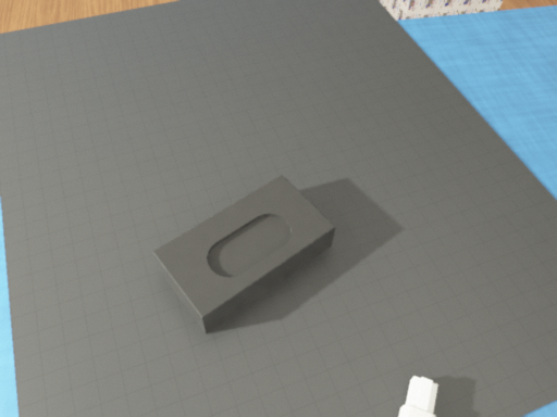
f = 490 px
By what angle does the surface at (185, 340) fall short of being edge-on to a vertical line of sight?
90 deg.
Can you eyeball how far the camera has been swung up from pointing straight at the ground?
36 deg.
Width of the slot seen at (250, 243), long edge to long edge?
1.0 inches.
